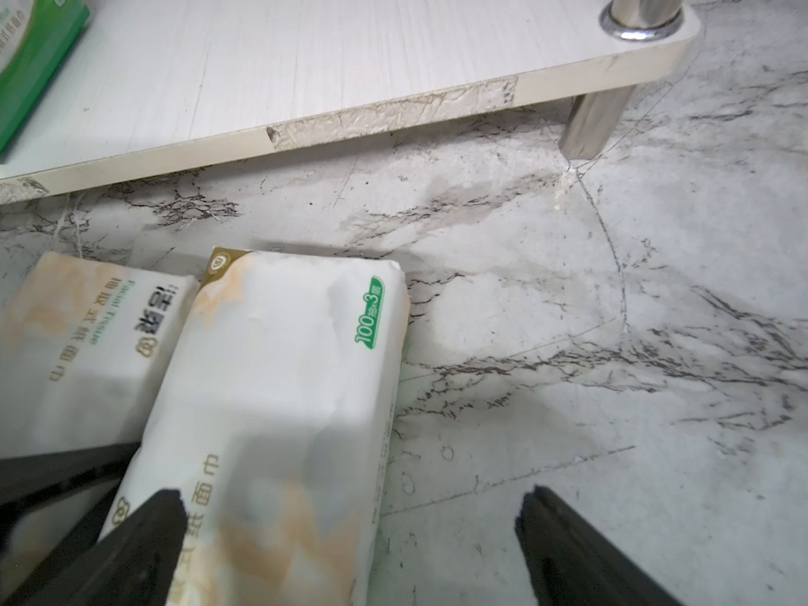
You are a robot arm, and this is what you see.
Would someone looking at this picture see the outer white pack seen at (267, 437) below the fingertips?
No.
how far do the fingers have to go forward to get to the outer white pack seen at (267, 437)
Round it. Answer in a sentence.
The approach depth from the fingertips to the outer white pack seen at (267, 437) is about 1 inch.
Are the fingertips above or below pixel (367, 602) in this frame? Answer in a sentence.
The fingertips appear above pixel (367, 602) in the frame.
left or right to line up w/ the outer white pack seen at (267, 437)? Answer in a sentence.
To center on the outer white pack seen at (267, 437), the arm must translate left.
